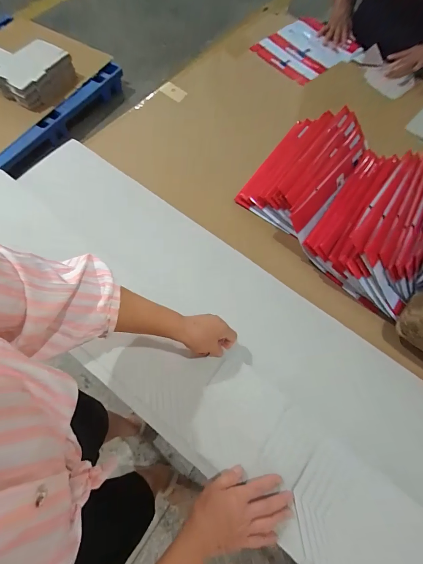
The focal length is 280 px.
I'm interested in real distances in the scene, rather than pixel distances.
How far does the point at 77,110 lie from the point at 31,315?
66.79 inches

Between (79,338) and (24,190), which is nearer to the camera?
(79,338)

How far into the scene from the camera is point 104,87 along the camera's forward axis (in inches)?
65.16

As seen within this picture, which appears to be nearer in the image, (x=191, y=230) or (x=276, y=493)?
(x=276, y=493)

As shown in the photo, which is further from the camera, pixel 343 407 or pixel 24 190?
pixel 24 190

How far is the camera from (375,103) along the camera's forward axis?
2.882 feet

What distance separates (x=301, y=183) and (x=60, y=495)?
65.2 cm

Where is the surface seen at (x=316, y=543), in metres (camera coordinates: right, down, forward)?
(0.161, 0.400, 0.426)

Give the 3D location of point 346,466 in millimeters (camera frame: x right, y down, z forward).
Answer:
(218, 297, 451)

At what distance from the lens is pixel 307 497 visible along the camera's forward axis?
44.6 cm

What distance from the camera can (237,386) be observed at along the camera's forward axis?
1.691ft

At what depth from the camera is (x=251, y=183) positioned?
70.6cm

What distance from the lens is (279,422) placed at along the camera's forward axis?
0.49 metres

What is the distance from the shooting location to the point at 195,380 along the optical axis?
50.9 centimetres

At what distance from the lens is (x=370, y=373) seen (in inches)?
20.17

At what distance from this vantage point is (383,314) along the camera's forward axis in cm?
59.2

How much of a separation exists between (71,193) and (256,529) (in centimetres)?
77.7

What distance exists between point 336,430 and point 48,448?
439 millimetres

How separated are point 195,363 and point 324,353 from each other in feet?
0.81

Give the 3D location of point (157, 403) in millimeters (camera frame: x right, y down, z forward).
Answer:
(-94, 213, 488)

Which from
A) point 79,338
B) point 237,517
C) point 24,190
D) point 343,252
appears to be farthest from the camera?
point 24,190

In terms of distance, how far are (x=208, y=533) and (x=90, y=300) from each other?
0.36 meters

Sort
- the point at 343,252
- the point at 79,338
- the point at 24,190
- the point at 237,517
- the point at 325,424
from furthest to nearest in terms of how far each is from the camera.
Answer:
the point at 24,190, the point at 343,252, the point at 325,424, the point at 237,517, the point at 79,338
